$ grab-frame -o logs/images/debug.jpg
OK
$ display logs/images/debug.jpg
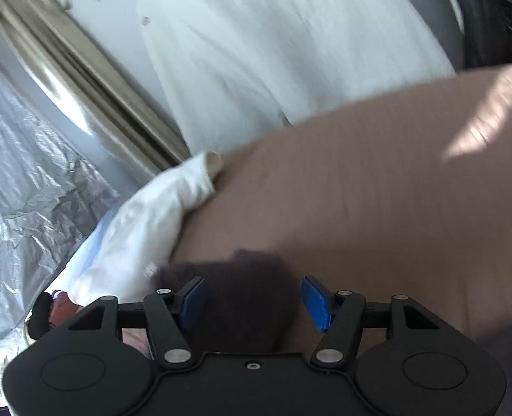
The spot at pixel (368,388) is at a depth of 41 millimetres.
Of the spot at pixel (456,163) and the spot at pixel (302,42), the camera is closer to the spot at pixel (456,163).
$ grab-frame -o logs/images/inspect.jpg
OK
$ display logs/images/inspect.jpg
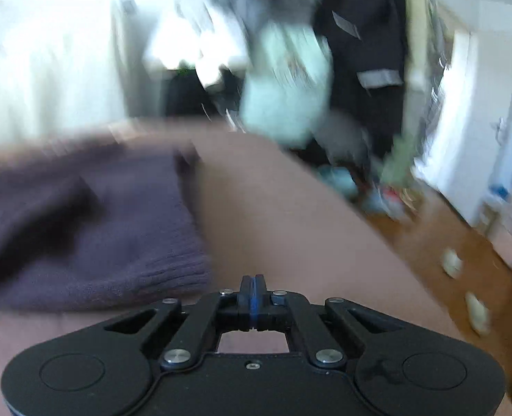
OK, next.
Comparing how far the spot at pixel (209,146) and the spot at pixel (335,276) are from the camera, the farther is the spot at pixel (209,146).
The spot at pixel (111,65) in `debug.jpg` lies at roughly 973 millimetres from the camera.
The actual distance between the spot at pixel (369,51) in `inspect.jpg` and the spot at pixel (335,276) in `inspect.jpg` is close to 1109 millimetres.
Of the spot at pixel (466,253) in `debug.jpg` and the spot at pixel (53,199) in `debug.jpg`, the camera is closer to the spot at pixel (466,253) in `debug.jpg`.
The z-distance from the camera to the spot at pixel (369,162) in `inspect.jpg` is 1486 millimetres.
